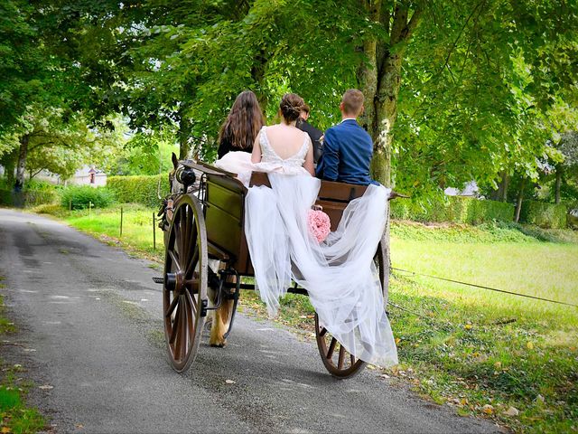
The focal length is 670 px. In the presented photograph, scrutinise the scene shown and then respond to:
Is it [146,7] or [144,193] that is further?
[144,193]

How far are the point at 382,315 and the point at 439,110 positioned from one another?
8.80 metres

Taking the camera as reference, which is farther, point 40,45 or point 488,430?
point 40,45

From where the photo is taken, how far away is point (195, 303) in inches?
201

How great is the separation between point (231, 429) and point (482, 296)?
9.10 m

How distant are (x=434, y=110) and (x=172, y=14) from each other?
6442 millimetres

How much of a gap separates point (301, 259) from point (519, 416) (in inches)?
80.1

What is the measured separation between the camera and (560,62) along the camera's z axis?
835 centimetres

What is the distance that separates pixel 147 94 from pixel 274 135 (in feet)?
33.5

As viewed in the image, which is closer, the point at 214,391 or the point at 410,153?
the point at 214,391

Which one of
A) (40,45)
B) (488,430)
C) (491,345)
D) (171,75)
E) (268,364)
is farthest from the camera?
(40,45)

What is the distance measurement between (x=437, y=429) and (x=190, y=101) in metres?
10.7

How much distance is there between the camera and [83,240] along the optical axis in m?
20.8

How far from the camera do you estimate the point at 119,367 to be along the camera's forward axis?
17.9 ft

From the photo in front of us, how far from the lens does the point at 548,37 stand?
815cm

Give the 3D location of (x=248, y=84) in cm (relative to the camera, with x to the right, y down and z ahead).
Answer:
(-78, -255, 1291)

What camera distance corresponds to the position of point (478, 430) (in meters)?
4.54

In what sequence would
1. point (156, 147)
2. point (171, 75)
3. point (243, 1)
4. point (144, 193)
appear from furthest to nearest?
point (144, 193) → point (156, 147) → point (243, 1) → point (171, 75)

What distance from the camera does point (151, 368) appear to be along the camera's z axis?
5465mm

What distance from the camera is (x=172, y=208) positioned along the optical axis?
714 centimetres

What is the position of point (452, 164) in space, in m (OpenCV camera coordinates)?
(3.42, -1.11, 14.05)

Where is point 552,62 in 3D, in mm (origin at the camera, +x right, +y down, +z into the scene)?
(3307, -1934, 8406)

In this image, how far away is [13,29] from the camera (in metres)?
15.3
